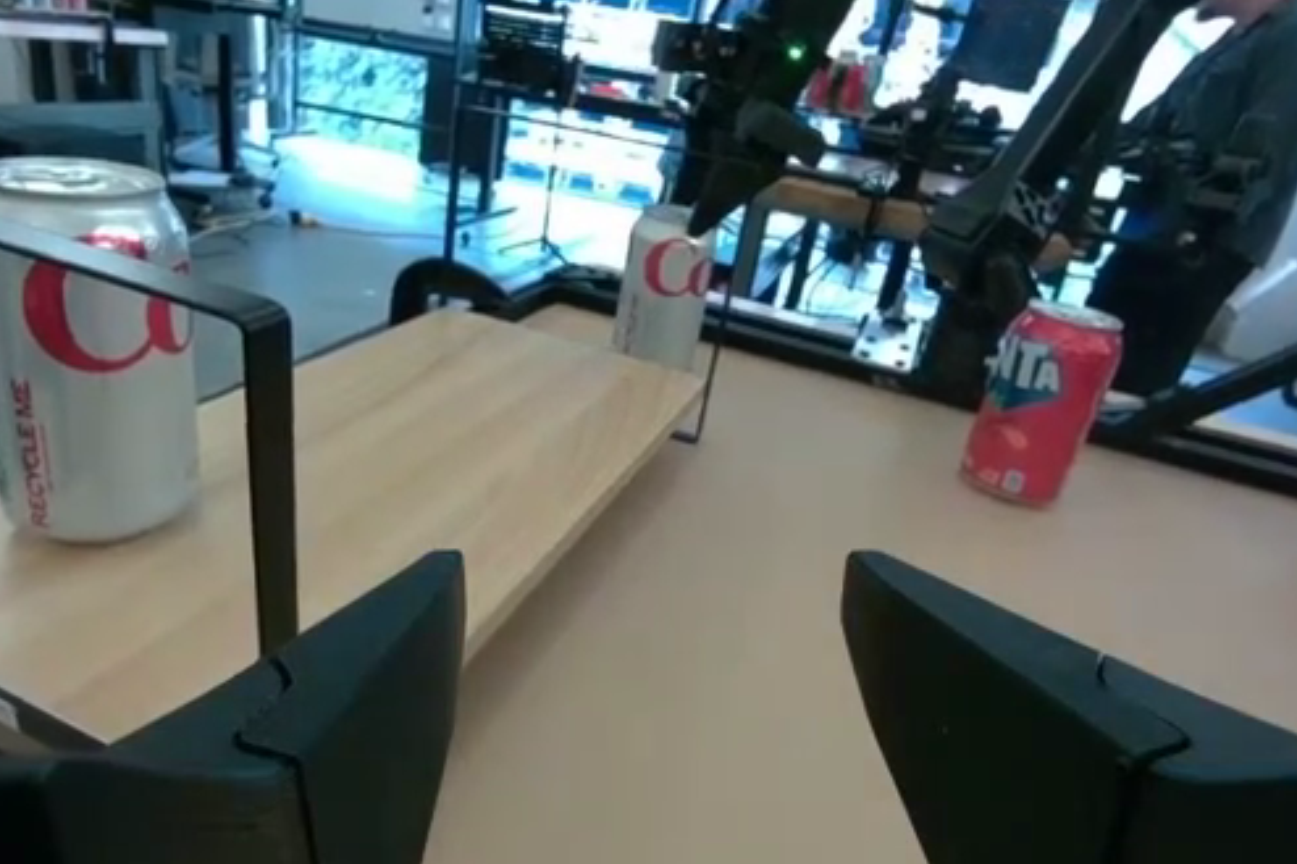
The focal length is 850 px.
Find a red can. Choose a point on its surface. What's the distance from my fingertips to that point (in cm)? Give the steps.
Where the fingertips would meet: pixel (656, 590), depth ≈ 11.0 cm
Red can: pixel (1062, 342), depth ≈ 51.0 cm
Ahead = object depth - fingertip depth = 51.0 - 11.0 = 40.0 cm
Right of the fingertips ≈ 28.2 cm
Down from the fingertips ≈ -7.9 cm
Total distance = √(ahead² + right² + down²) = √(40.0² + 28.2² + (-7.9)²) = 49.6 cm
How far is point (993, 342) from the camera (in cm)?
68.6
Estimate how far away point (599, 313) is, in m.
0.786
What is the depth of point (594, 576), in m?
0.421
